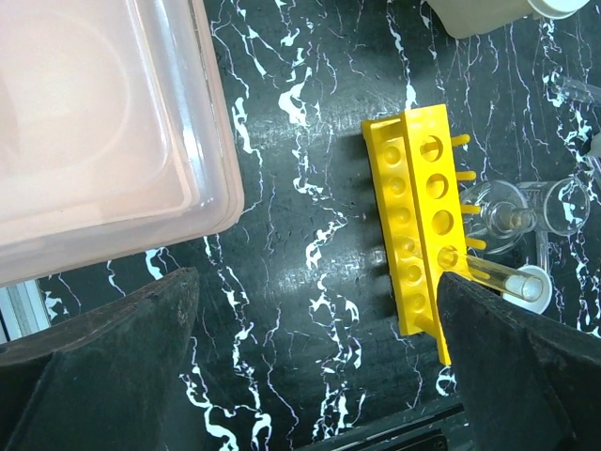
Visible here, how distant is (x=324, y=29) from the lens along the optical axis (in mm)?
397

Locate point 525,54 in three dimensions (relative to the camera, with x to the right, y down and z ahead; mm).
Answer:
(255, -195, 445)

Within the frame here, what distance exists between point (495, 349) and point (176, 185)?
142mm

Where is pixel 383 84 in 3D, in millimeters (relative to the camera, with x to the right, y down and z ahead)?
(86, -145, 415)

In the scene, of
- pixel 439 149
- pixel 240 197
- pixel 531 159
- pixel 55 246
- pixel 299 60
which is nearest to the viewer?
pixel 55 246

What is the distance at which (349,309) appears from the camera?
1.419 feet

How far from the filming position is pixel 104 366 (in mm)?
89

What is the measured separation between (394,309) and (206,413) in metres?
0.225

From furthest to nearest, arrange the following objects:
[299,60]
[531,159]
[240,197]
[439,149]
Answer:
1. [531,159]
2. [299,60]
3. [439,149]
4. [240,197]

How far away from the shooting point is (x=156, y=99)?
0.175m

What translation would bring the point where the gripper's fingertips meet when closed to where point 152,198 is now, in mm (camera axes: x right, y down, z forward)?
(-70, -31, 32)

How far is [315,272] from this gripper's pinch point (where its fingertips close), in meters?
0.273

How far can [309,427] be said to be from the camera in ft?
1.434

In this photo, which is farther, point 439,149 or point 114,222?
point 439,149

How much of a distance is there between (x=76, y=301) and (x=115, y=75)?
27.7 cm

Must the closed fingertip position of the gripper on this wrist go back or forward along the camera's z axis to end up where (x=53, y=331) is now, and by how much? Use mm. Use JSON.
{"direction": "back", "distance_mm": 58}

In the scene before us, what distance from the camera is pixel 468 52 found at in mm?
431

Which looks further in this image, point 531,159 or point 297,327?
point 531,159

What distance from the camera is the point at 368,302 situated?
43.6 cm

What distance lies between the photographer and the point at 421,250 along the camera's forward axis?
14.15 inches

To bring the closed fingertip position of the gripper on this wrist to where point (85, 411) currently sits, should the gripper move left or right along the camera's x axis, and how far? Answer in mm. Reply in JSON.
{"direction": "left", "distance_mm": 48}

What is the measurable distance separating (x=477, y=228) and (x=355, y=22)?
0.247 metres

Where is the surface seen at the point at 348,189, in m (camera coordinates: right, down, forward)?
(0.051, -0.037, 0.419)

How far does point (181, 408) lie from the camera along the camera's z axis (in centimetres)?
40.7

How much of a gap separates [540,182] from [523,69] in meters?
0.133

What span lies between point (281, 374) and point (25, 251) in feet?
0.985

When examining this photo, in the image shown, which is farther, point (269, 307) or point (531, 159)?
point (531, 159)
